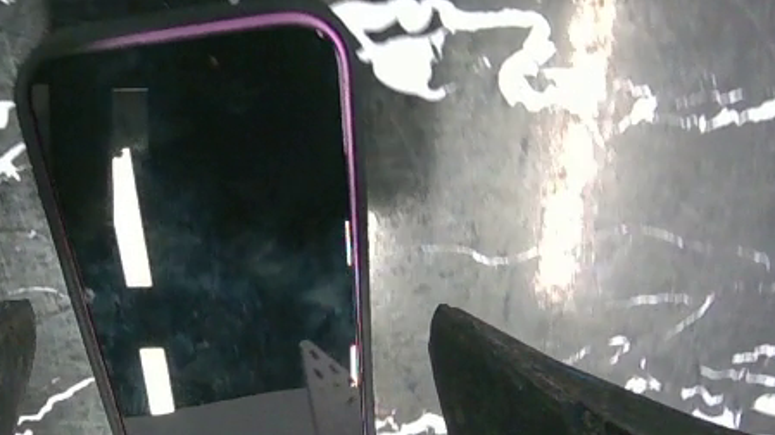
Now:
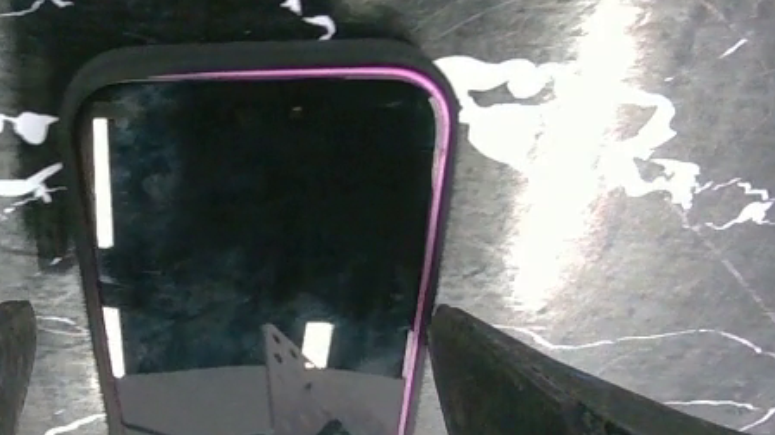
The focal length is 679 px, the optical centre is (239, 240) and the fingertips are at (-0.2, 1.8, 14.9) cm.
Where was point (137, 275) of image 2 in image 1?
[99, 228]
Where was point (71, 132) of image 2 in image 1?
[26, 107]
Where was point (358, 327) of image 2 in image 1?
[302, 256]
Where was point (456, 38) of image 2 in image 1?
out of view
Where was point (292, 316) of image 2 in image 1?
[242, 252]
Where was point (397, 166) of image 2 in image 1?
[311, 103]
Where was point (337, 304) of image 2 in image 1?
[280, 236]
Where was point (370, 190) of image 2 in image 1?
[290, 128]
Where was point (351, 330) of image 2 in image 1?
[296, 260]
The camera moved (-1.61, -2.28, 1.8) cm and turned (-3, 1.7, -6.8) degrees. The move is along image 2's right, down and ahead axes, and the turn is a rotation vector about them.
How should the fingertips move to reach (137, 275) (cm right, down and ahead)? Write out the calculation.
Same point in image 1: (99, 228)
Lens distortion: small
With the camera's turn undone = (99, 228) rotated by (3, -1.7, 6.8) degrees = (82, 174)
Parallax in y = 174 - 275 = -101 px
Pixels from centre = 174 - 240 = -66 px
Depth = (focal length · move down - pixels from centre · move ahead) / parallax = (679 · (-2.28) - (-66) · 1.8) / (-101) = (-1548.12 - (-118.8)) / (-101) = -1429.32 / (-101) = 14.2 cm
Right of the camera = (x - centre x) · depth / focal length = (137 - 239) · 14.2 / 679 = -2.1 cm
Down from the camera = (y - centre y) · depth / focal length = (275 - 240) · 14.2 / 679 = 0.7 cm
Offset = (right, down, depth) - fingertips = (-2.1, 0.7, 14.2) - (-0.2, 1.8, 14.9) = (-1.9, -1.1, -0.7) cm
Is that point where the fingertips would close? maybe
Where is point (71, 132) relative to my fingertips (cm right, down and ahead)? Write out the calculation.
Same point in image 1: (26, 107)
Lens distortion: small
With the camera's turn undone = (26, 107) rotated by (3, -1.7, 6.8) degrees = (21, 42)
Parallax in y = 42 - 132 = -90 px
Pixels from centre = 42 - 240 = -198 px
Depth = (focal length · move down - pixels from centre · move ahead) / parallax = (679 · (-2.28) - (-198) · 1.8) / (-90) = (-1548.12 - (-356.4)) / (-90) = -1191.72 / (-90) = 13.2 cm
Right of the camera = (x - centre x) · depth / focal length = (71 - 239) · 13.2 / 679 = -3.3 cm
Down from the camera = (y - centre y) · depth / focal length = (132 - 240) · 13.2 / 679 = -2.1 cm
Offset = (right, down, depth) - fingertips = (-3.3, -2.1, 13.2) - (-0.2, 1.8, 14.9) = (-3.1, -3.9, -1.7) cm
Is that point where the fingertips would close? no
